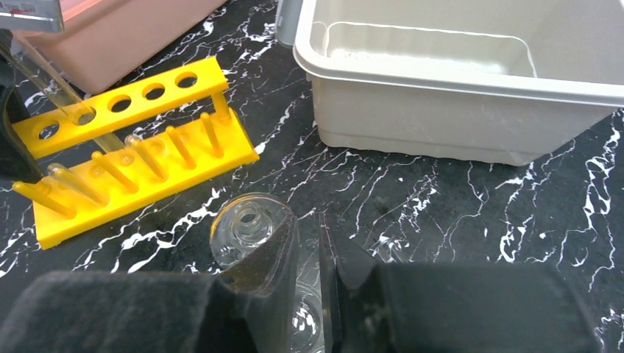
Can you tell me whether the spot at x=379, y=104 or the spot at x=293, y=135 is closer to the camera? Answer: spot at x=379, y=104
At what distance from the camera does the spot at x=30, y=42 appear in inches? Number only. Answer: 12.4
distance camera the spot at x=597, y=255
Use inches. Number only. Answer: 12.6
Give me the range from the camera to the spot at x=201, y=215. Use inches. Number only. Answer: 13.3
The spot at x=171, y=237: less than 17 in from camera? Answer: yes
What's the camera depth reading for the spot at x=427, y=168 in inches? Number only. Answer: 14.4
